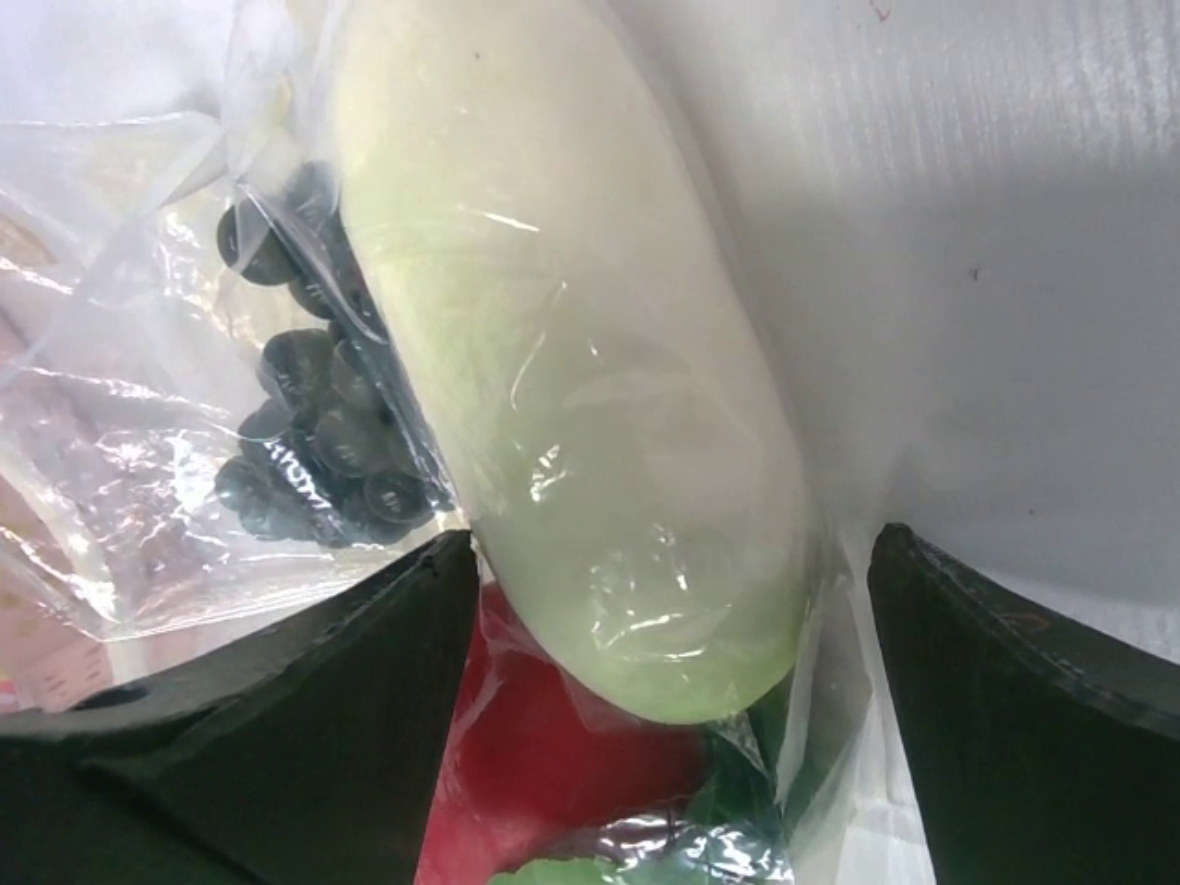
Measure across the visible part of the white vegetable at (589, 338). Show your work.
Real size: about 5.5 cm
Opposite edges: (420, 405), (731, 284)
Size in pixels = sqrt((731 - 420)^2 + (405 - 284)^2) = 334 px
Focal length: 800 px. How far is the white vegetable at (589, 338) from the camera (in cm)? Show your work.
Distance from the camera = focal length * real size / size in pixels = 800 * 5.5 / 334 = 13.2 cm
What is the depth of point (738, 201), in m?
0.143
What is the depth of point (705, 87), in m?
0.138
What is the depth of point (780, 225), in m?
0.141
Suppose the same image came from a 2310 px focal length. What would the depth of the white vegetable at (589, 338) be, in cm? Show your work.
Distance from the camera = focal length * real size / size in pixels = 2310 * 5.5 / 334 = 38.0 cm
